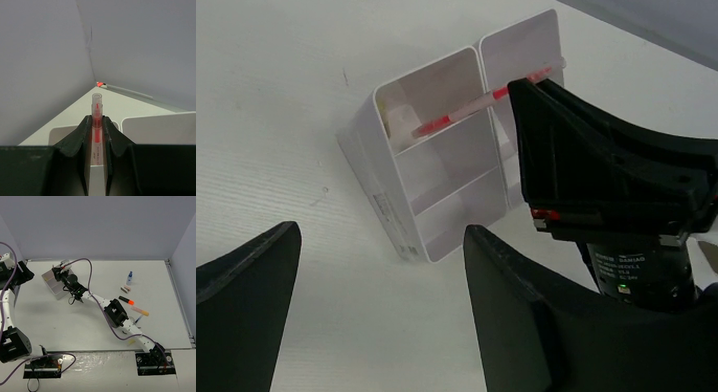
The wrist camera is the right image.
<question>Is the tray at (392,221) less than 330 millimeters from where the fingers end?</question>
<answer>Yes.</answer>
